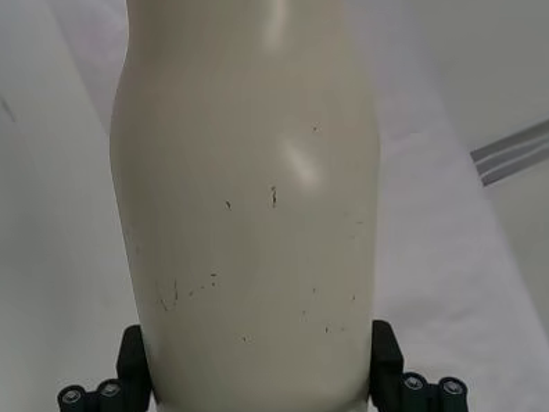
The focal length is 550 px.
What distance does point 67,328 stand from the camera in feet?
0.968

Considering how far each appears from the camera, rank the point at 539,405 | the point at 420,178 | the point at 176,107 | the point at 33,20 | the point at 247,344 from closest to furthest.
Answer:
the point at 176,107
the point at 247,344
the point at 33,20
the point at 420,178
the point at 539,405

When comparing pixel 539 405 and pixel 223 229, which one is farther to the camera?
pixel 539 405

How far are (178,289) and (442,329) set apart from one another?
1.607ft

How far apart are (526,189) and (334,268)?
0.700 meters

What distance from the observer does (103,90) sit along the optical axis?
532 millimetres

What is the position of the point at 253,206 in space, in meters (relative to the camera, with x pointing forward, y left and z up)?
(0.121, 0.005, 0.000)

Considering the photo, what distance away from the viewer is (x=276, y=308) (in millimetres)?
135

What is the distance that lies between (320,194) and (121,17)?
46.7cm

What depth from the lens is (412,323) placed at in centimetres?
57.2

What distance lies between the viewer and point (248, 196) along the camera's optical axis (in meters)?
0.119

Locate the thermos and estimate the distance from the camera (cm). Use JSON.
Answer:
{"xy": [246, 199], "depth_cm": 12.0}

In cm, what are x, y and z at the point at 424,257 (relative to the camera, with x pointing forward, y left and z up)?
(56.0, -14.9, -5.0)

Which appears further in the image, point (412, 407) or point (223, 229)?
point (412, 407)

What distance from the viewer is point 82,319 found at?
31.4cm

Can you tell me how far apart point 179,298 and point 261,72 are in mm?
60

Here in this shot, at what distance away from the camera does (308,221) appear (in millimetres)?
126

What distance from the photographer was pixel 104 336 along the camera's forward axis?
0.333 meters
